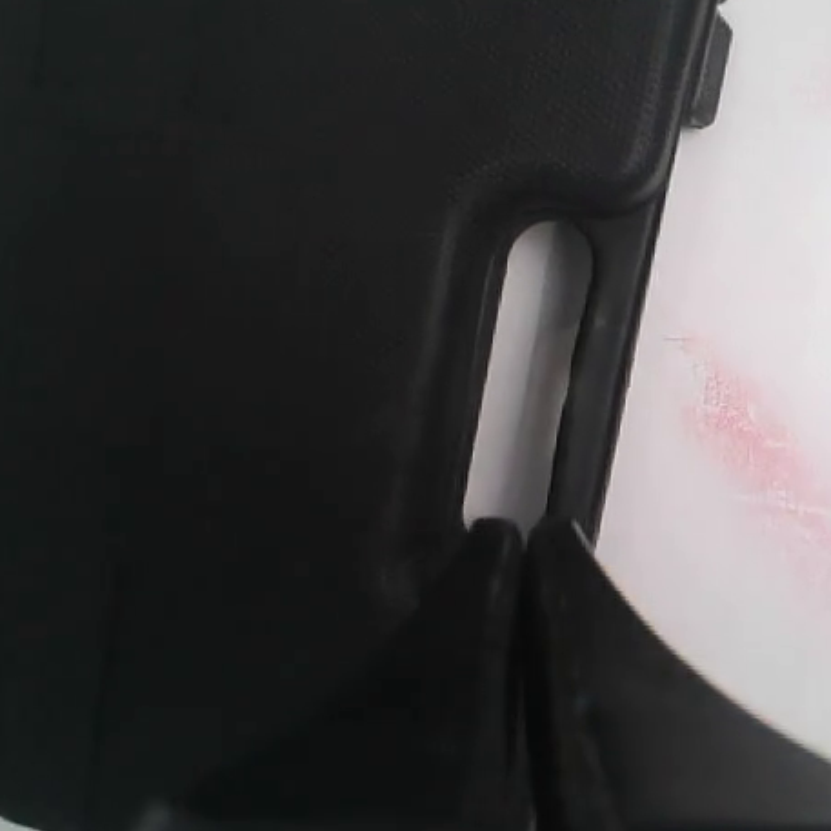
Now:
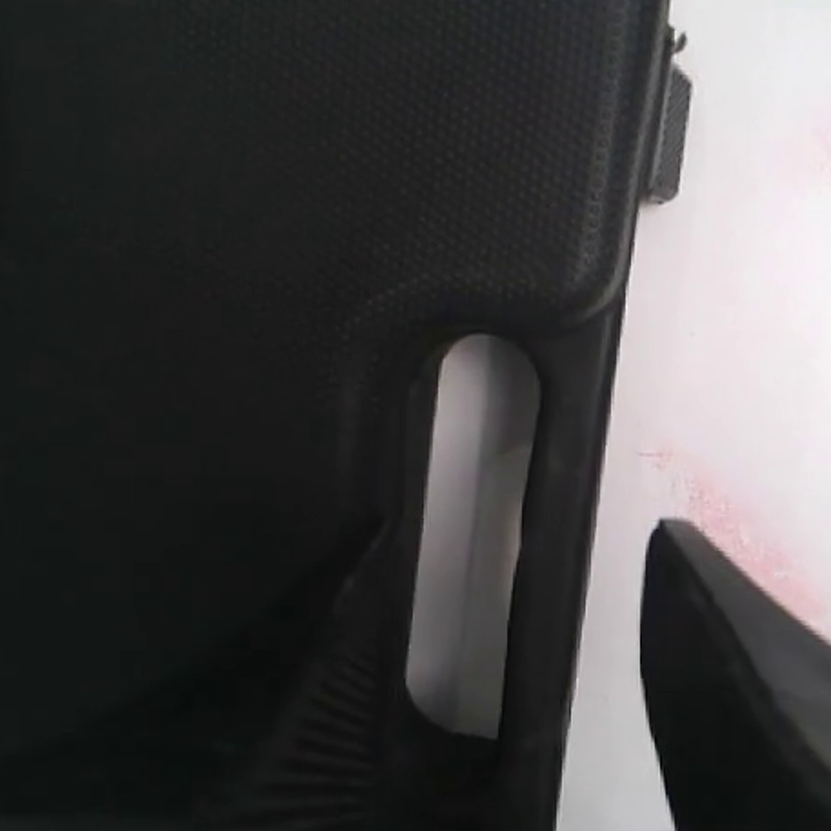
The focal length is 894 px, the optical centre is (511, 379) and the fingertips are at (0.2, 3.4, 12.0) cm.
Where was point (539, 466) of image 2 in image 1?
[587, 324]
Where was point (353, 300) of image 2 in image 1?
[455, 171]
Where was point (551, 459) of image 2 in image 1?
[598, 318]
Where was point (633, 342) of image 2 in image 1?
[668, 247]
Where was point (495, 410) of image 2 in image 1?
[552, 288]
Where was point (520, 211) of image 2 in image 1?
[590, 110]
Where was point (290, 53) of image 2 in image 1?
out of view
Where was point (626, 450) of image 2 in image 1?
[656, 335]
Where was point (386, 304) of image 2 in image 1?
[481, 176]
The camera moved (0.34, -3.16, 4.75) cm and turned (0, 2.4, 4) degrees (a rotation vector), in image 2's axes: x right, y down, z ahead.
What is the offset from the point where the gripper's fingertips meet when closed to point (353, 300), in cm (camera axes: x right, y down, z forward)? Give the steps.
Match in image 1: (455, 171)
Lens distortion: small
With the camera's turn undone = (455, 171) rotated by (0, -2.4, -4) degrees = (403, 176)
Parallax in y = 176 − 300 = -124 px
Pixels from centre = 176 − 379 = -203 px
Depth = (focal length × move down − pixels from centre × move ahead) ÷ parallax = (894 × (-3.16) − (-203) × 4.75) ÷ (-124) = (-2825.04 − (-964.25)) ÷ (-124) = -1860.79 ÷ (-124) = 15.0 cm
Right of the camera = (x − centre x) × depth ÷ focal length = (353 − 511) × 15.0 ÷ 894 = -2.7 cm
Down from the camera = (y − centre y) × depth ÷ focal length = (300 − 379) × 15.0 ÷ 894 = -1.3 cm
Offset = (right, down, depth) − fingertips = (-2.7, -1.3, 15.0) − (0.2, 3.4, 12.0) = (-2.9, -4.7, 3.0) cm
If I closed now, would that point be between the fingertips? no
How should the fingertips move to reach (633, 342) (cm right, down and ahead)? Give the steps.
Match in image 1: (668, 247)
Lens distortion: small
With the camera's turn undone = (668, 247) rotated by (0, -2.4, -4) degrees = (620, 239)
Parallax in y = 239 − 342 = -103 px
Pixels from centre = 239 − 379 = -140 px
Depth = (focal length × move down − pixels from centre × move ahead) ÷ parallax = (894 × (-3.16) − (-140) × 4.75) ÷ (-103) = (-2825.04 − (-665)) ÷ (-103) = -2160.04 ÷ (-103) = 21.0 cm
Right of the camera = (x − centre x) × depth ÷ focal length = (633 − 511) × 21.0 ÷ 894 = 2.9 cm
Down from the camera = (y − centre y) × depth ÷ focal length = (342 − 379) × 21.0 ÷ 894 = -0.9 cm
Offset = (right, down, depth) − fingertips = (2.9, -0.9, 21.0) − (0.2, 3.4, 12.0) = (2.7, -4.3, 9.0) cm
If I closed now, would that point be between the fingertips? no
